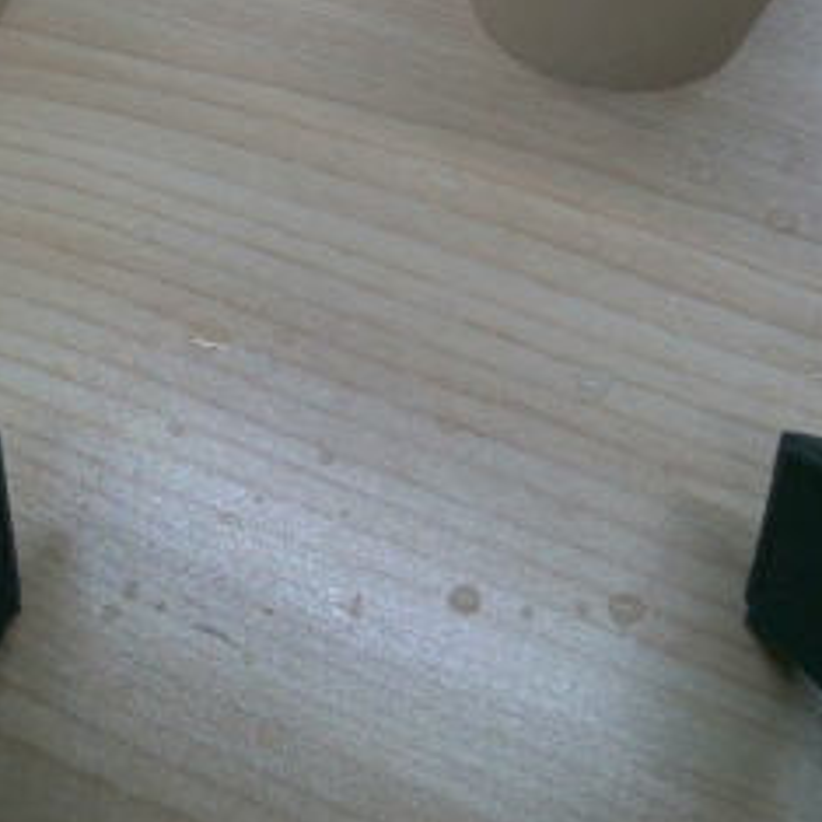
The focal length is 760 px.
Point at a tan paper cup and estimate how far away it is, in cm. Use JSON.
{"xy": [606, 36], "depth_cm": 12.9}
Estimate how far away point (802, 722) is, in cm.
9.2
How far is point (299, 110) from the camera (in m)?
0.136
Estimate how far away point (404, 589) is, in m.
0.099
